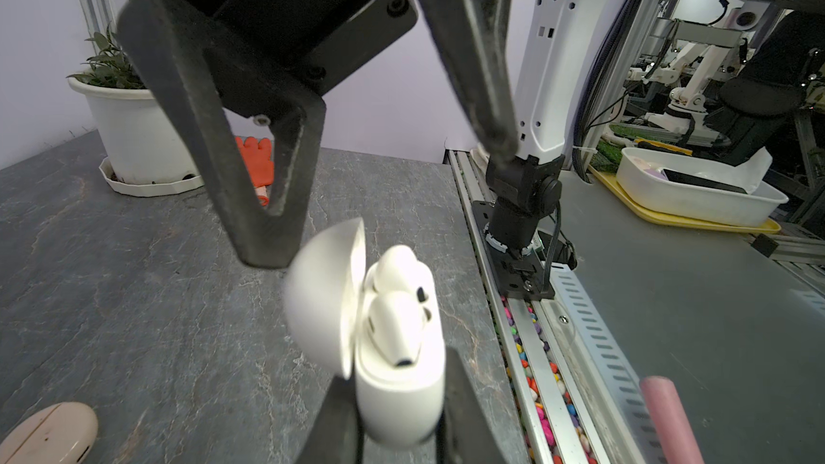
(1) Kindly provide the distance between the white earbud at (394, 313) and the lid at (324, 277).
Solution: 1.8 centimeters
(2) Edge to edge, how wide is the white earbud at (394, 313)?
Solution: 1.3 centimeters
